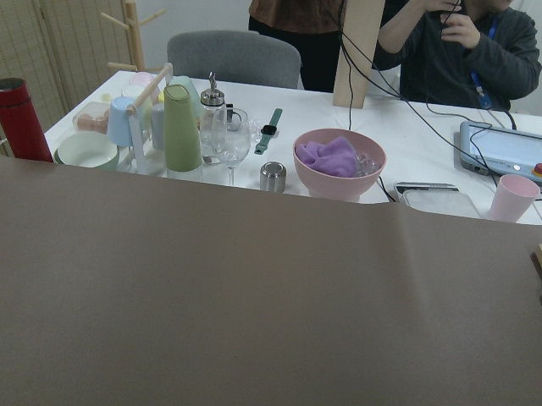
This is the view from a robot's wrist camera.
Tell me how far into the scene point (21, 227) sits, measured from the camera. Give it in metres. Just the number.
0.599
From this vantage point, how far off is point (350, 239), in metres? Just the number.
0.615
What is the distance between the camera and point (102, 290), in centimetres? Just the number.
51.9
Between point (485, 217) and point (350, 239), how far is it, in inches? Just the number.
15.9
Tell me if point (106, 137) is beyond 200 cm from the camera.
no
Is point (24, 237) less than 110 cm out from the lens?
yes
